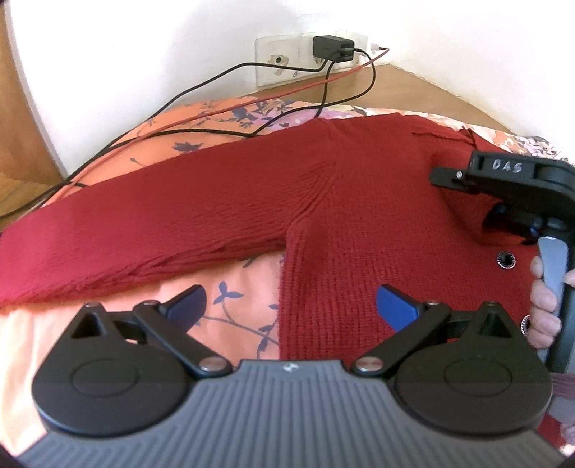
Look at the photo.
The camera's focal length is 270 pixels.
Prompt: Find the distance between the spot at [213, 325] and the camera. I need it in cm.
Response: 16.3

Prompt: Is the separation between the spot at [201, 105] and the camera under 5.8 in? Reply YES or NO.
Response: NO

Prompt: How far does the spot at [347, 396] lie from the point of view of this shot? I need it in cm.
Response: 4.8

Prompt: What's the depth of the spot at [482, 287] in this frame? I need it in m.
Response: 0.181

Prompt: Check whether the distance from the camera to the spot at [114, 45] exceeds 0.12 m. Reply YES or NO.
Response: YES

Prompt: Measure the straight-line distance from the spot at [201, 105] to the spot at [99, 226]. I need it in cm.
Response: 22.3

